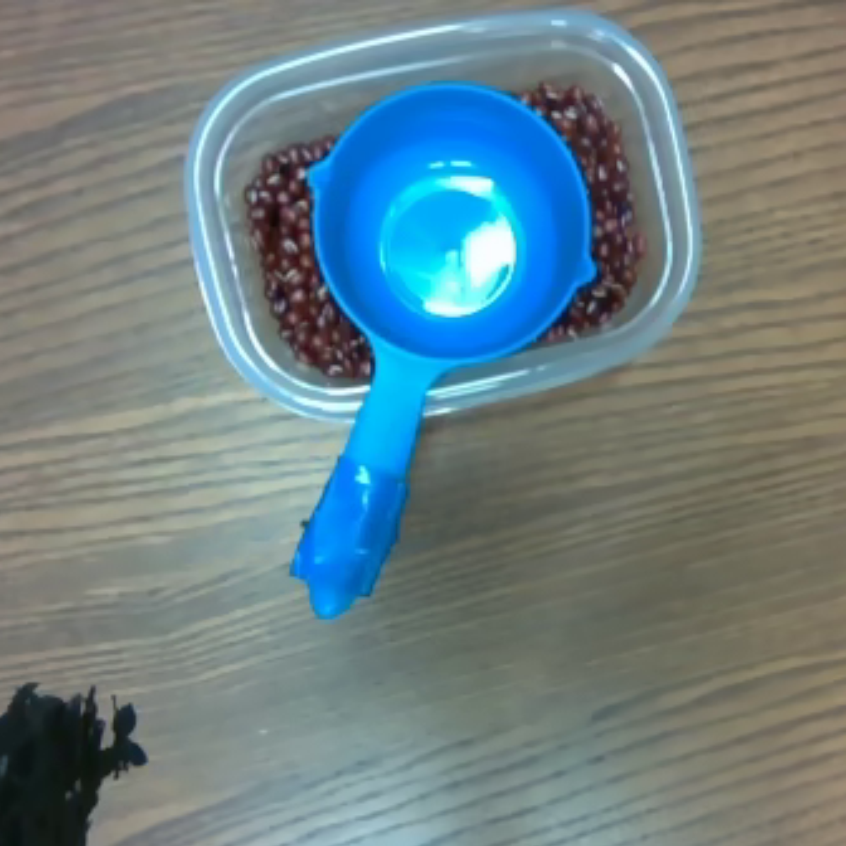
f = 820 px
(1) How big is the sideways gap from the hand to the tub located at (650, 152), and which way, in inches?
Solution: 1.9 in to the right, more or less.
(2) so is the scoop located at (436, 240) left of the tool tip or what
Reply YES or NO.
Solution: YES
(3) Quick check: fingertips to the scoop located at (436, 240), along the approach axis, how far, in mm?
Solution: Looks like 230 mm.
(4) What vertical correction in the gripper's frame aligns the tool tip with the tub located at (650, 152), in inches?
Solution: Move the gripper 1.9 in up.
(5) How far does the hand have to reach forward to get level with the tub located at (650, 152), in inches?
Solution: Close to 8.5 in.
